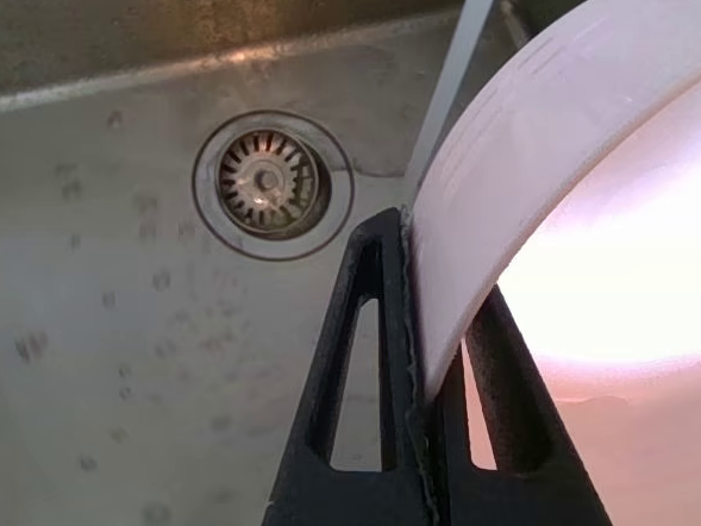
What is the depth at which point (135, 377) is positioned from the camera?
50.9 cm

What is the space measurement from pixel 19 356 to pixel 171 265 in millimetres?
116

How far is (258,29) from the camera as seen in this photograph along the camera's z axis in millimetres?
571

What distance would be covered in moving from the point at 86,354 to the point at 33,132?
0.552ft

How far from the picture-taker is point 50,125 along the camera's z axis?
55.5 cm

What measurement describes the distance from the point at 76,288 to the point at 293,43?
0.248 metres

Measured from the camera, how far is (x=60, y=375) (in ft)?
1.649

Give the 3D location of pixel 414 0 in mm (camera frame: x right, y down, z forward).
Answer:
(49, -203, 603)

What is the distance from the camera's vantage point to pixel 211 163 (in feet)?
1.860

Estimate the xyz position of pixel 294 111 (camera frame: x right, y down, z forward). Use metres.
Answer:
(-0.043, -0.115, 0.591)

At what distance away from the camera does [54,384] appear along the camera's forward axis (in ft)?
1.639

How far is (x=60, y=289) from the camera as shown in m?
0.521

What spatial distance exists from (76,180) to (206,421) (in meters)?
0.196

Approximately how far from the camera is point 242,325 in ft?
1.744

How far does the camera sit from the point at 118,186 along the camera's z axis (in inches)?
21.67

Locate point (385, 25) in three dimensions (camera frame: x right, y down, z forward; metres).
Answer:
(0.027, -0.189, 0.619)

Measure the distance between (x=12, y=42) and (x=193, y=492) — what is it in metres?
0.315

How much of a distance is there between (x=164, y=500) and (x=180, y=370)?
0.084 metres
